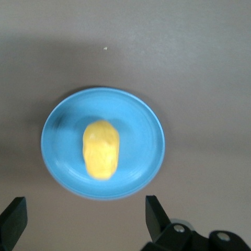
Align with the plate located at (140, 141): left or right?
right
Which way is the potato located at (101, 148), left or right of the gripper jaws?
right
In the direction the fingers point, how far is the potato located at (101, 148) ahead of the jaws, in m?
0.127
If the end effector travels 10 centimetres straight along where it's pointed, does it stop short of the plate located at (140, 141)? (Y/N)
Y
